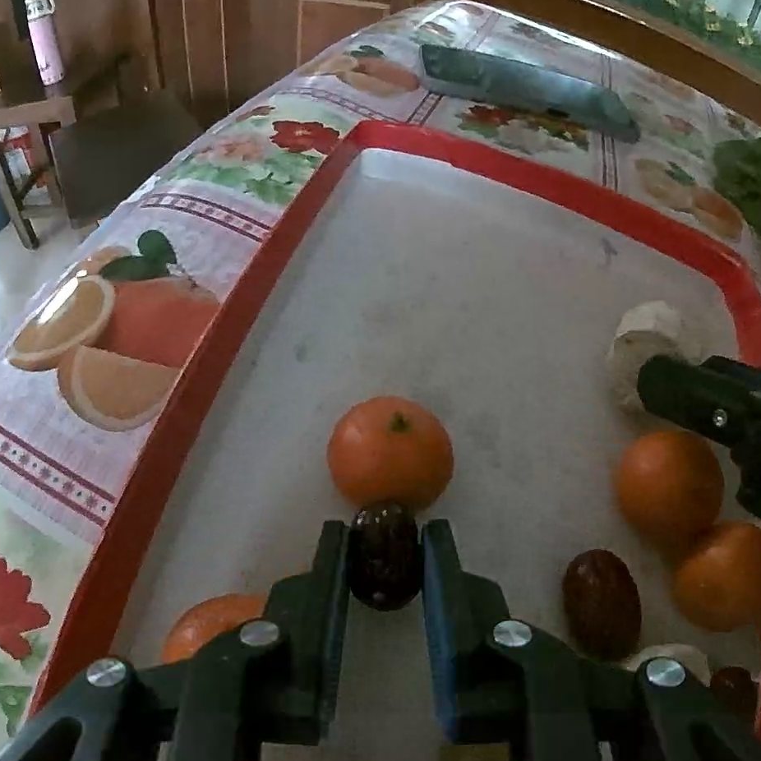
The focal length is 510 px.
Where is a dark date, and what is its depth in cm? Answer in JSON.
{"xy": [381, 556], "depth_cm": 10.6}
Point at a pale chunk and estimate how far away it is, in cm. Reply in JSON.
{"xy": [646, 340], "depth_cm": 14.6}
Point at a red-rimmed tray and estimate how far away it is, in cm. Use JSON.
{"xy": [259, 298], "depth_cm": 15.7}
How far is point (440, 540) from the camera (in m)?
0.104
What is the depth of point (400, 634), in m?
0.124
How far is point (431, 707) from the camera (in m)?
0.115
